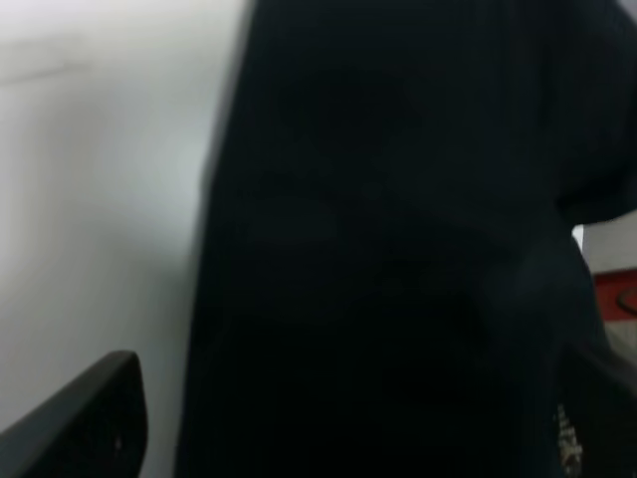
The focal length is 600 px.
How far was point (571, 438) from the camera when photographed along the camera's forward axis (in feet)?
0.389

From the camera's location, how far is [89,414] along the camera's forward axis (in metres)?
0.101

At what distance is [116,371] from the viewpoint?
0.112 meters

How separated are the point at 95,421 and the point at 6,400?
0.052m

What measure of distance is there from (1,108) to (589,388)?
148 millimetres

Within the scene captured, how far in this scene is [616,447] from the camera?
103mm

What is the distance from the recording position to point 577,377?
0.115m

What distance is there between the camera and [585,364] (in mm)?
111

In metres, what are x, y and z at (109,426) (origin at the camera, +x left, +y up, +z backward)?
(0.039, -0.033, -0.110)

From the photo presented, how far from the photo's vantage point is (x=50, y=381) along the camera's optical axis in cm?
14.9

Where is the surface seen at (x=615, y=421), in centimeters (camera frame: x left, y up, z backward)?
(-4.9, -3.0, -10.2)

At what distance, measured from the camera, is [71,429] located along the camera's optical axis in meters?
0.095

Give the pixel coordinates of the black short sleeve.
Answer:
(398, 250)
